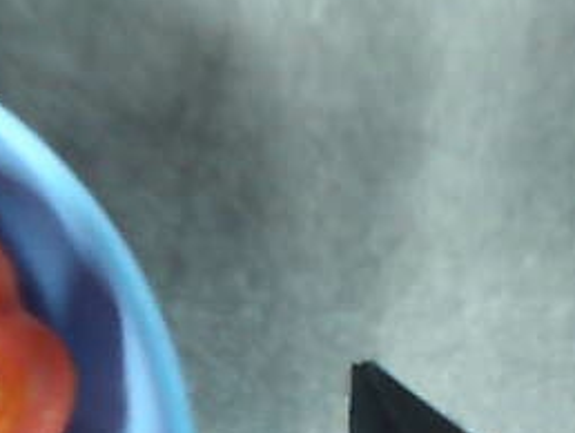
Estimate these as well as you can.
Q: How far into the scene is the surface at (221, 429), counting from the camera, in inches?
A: about 7.1 in
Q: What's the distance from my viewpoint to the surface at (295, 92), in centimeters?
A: about 18.0 cm
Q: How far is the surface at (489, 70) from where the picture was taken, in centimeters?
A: about 17.7 cm
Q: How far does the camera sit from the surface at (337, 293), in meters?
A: about 0.179 m
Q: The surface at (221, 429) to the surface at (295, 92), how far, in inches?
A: about 2.4 in
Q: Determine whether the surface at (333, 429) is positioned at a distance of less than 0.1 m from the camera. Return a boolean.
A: false
